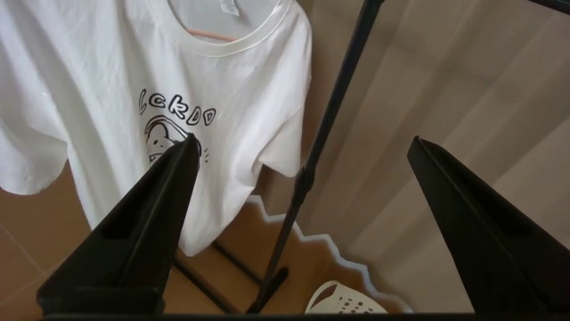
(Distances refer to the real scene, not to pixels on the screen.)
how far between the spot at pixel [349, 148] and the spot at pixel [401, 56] Just about 32.5 cm.
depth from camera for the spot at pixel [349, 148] 92.0 cm.
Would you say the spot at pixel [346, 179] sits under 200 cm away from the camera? yep
